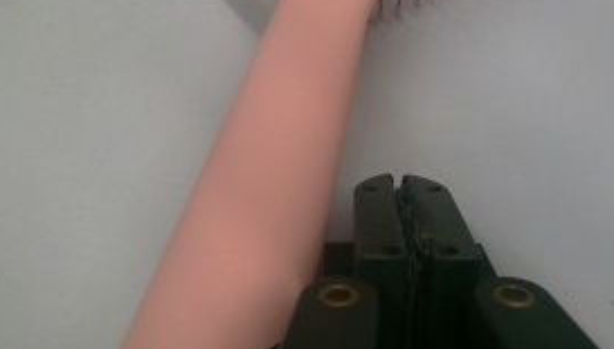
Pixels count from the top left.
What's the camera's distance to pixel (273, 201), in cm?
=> approximately 9.0 centimetres
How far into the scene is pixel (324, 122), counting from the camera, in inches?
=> approximately 3.8 inches
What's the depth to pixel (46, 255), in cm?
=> approximately 10.9 centimetres
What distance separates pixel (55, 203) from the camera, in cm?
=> approximately 11.3 centimetres
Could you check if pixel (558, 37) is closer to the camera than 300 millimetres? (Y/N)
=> Y
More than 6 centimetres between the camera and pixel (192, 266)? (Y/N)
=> Y
